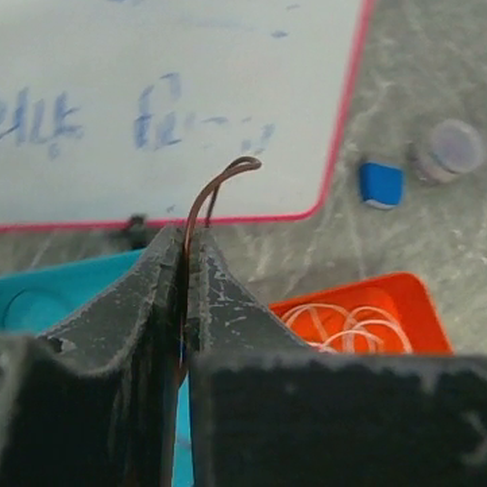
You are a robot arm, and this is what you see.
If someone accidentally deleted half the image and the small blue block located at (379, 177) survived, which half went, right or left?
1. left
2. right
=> 1. left
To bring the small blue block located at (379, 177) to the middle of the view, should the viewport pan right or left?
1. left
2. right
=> 2. right
